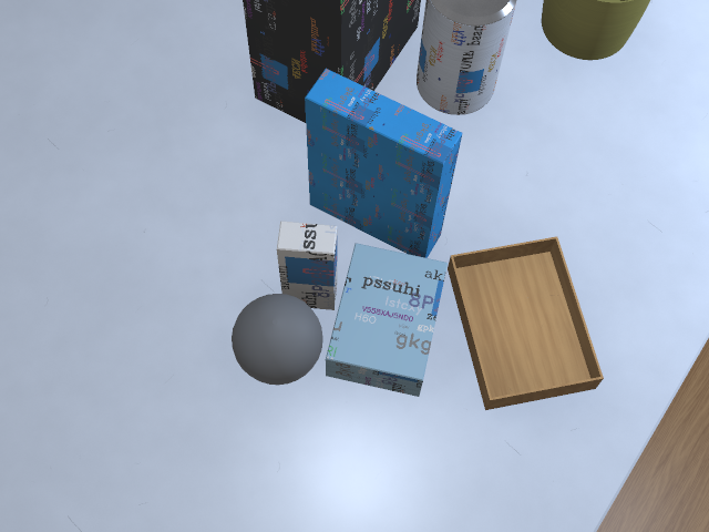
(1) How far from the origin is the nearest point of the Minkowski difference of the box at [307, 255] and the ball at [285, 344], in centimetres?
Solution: 0.7 centimeters
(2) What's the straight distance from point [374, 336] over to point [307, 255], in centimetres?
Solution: 8.0 centimeters
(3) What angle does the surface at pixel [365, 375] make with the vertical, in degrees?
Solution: 0 deg
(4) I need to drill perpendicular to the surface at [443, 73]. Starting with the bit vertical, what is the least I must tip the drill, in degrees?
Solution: 90 deg
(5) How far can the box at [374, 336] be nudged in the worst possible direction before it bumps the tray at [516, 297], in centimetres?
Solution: 0.6 centimeters
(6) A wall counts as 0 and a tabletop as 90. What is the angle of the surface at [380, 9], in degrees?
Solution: 0 deg
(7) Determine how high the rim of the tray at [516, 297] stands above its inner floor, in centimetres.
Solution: 2.2 centimeters
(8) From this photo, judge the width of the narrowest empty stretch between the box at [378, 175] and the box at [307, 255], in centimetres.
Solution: 4.9 centimeters
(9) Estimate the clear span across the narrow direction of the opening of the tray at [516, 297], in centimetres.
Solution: 8.0 centimeters
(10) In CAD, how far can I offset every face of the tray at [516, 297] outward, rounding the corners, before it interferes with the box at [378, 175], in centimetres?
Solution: 1.7 centimeters
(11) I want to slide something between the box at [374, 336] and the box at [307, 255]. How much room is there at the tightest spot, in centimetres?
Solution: 0.6 centimeters
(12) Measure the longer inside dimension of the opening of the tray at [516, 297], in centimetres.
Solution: 11.1 centimeters
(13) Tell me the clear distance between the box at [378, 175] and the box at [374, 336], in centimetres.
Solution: 1.3 centimeters
